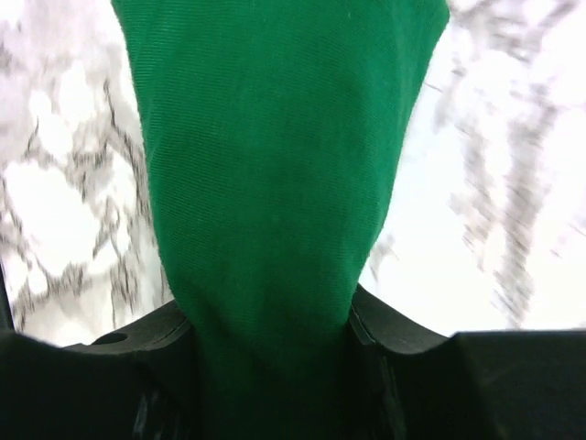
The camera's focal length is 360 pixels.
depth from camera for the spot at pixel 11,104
It's 153 mm away.
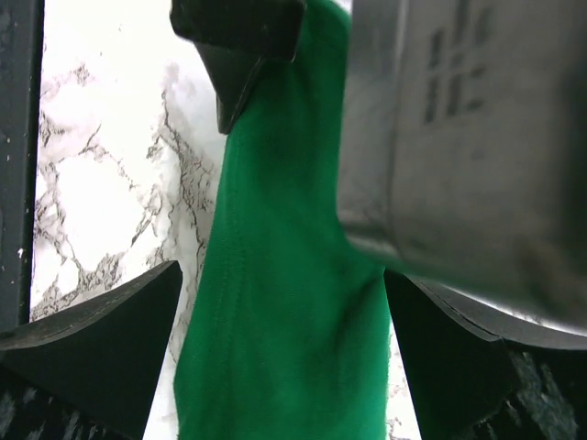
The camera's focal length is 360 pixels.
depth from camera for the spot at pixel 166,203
It's 194 mm away.
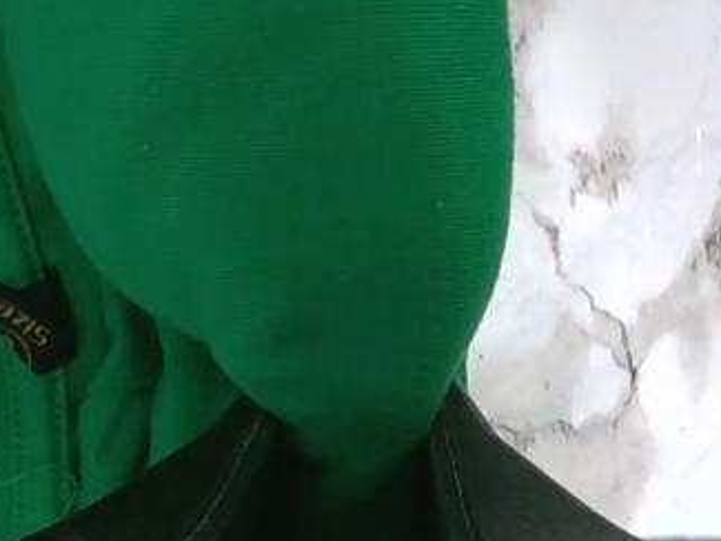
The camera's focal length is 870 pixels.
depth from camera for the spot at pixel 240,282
It's 113 mm away.
